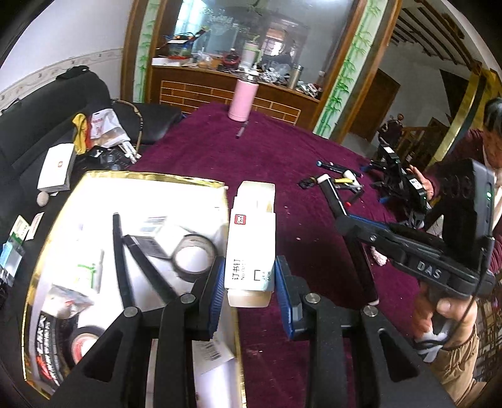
Planning a pinch grasp on the white staple box at pixel (251, 238): how wide is it? In centimeters, please. A rough figure will do.
Answer:
3
the depth at the gold-rimmed white box at pixel (151, 175)? In centimeters, please. A rough figure will do.
Answer:
25
closer to camera: the white staple box at pixel (251, 238) or the marker at pixel (356, 197)?
Answer:
white staple box
